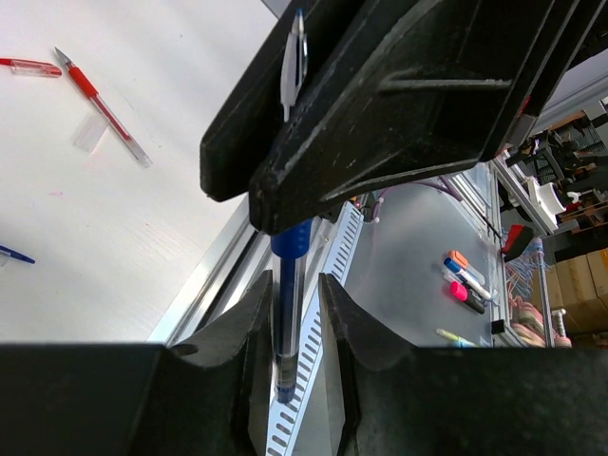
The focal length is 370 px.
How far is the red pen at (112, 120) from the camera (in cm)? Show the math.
True span: about 13.8 cm
Opposite edges: (55, 48), (149, 166)
Span in pixels = sqrt((149 - 55)^2 + (166 - 48)^2) = 151 px
Depth = focal length * true span / span in pixels = 370 * 13.8 / 151 = 33.8 cm
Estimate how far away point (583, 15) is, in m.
0.101
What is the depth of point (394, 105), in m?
0.081
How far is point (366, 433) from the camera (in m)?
0.066
